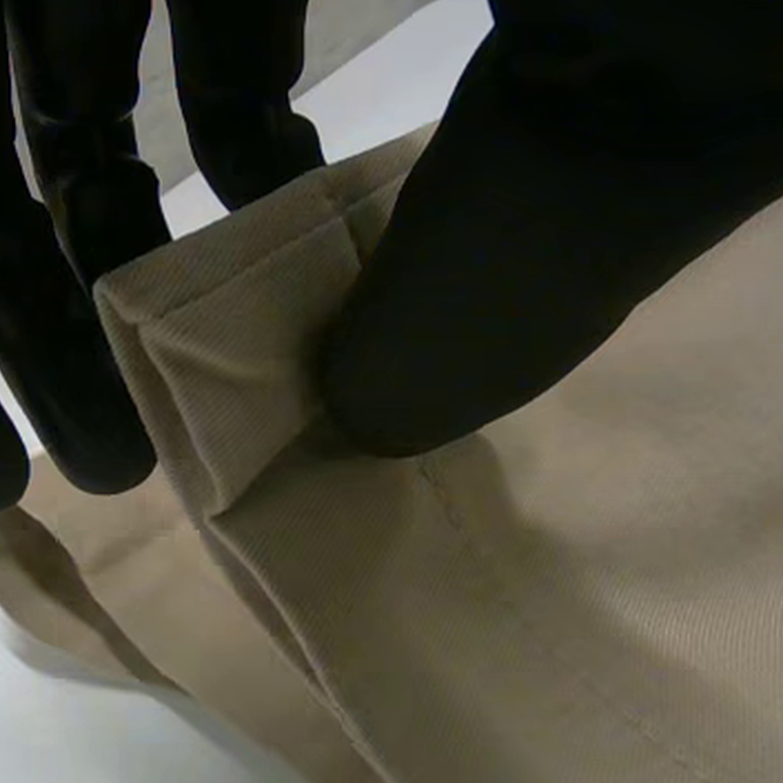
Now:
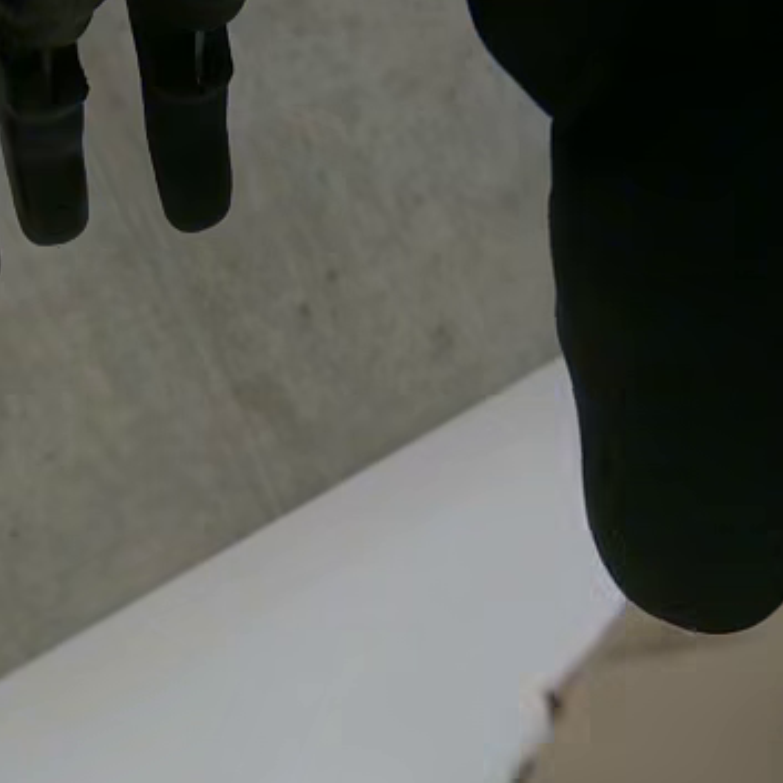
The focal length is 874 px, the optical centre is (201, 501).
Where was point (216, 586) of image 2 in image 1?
out of view
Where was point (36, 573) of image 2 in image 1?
out of view
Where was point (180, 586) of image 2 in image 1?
out of view
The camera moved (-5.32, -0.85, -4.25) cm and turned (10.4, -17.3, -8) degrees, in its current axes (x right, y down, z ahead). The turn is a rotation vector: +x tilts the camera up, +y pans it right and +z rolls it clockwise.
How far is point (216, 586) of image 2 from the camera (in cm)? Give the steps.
In image 1: out of view, so can't triangulate
Depth ≈ 69.1 cm
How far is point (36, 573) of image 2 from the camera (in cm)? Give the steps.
In image 1: out of view, so can't triangulate
Depth ≈ 71.7 cm
